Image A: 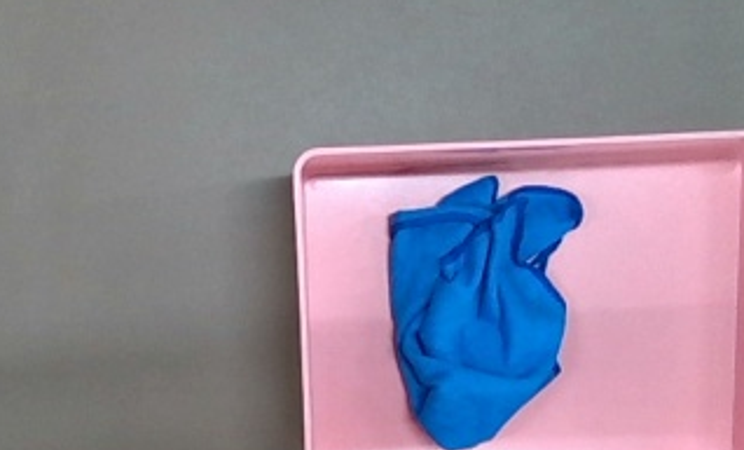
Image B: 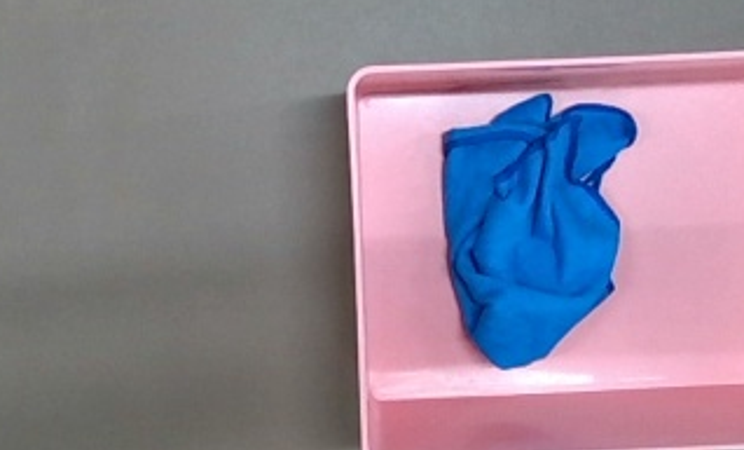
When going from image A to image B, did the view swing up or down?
Down.
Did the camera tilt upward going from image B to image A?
Yes.
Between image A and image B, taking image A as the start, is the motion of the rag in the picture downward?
No.
